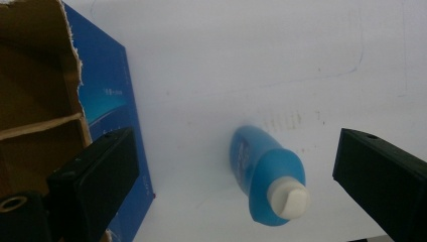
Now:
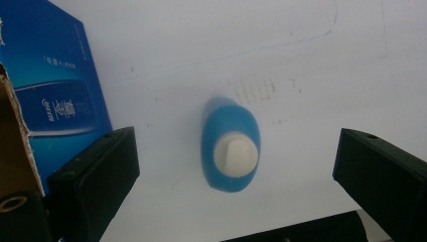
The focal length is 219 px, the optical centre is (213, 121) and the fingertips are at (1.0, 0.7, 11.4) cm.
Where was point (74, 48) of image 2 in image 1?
[120, 74]
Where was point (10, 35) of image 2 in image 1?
[86, 75]
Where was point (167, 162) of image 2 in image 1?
[194, 183]
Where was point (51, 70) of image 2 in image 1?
[108, 99]
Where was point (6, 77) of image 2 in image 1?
[83, 114]
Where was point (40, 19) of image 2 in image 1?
[101, 53]
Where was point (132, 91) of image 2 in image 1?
[166, 114]
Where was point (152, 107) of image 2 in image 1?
[184, 130]
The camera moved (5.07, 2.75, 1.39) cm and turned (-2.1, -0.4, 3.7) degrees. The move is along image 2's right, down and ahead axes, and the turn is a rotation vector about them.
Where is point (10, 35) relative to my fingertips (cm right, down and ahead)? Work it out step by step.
In image 1: (86, 75)
Lens distortion: small
Corrected for the turn = (86, 75) rotated by (2.1, 0.4, -3.7) degrees = (84, 75)
Parallax in x = 84 - 10 = 74 px
Pixels from centre = 84 - 213 = -129 px
Depth = (focal length * move right - pixels from centre * move ahead) / parallax = (219 * 5.07 - (-129) * 1.39) / 74 = (1110.33 - (-179.31)) / 74 = 1289.64 / 74 = 17.4 cm
Right of the camera = (x - centre x) * depth / focal length = (10 - 213) * 17.4 / 219 = -16.1 cm
Down from the camera = (y - centre y) * depth / focal length = (35 - 121) * 17.4 / 219 = -6.8 cm
From the fingertips = (right, down, depth) - fingertips = (-16.1, -6.8, 17.4) - (1.0, 0.7, 11.4) = (-17.1, -7.5, 6.0) cm
Is that point where the fingertips would close? no
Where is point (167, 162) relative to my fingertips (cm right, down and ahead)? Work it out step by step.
In image 1: (194, 183)
Lens distortion: small
Corrected for the turn = (194, 183) rotated by (2.1, 0.4, -3.7) degrees = (199, 175)
Parallax in x = 199 - 167 = 32 px
Pixels from centre = 199 - 213 = -14 px
Depth = (focal length * move right - pixels from centre * move ahead) / parallax = (219 * 5.07 - (-14) * 1.39) / 32 = (1110.33 - (-19.46)) / 32 = 1129.79 / 32 = 35.3 cm
Right of the camera = (x - centre x) * depth / focal length = (167 - 213) * 35.3 / 219 = -7.4 cm
Down from the camera = (y - centre y) * depth / focal length = (162 - 121) * 35.3 / 219 = 6.6 cm
From the fingertips = (right, down, depth) - fingertips = (-7.4, 6.6, 35.3) - (1.0, 0.7, 11.4) = (-8.4, 5.9, 23.9) cm
Is that point where the fingertips would close? no
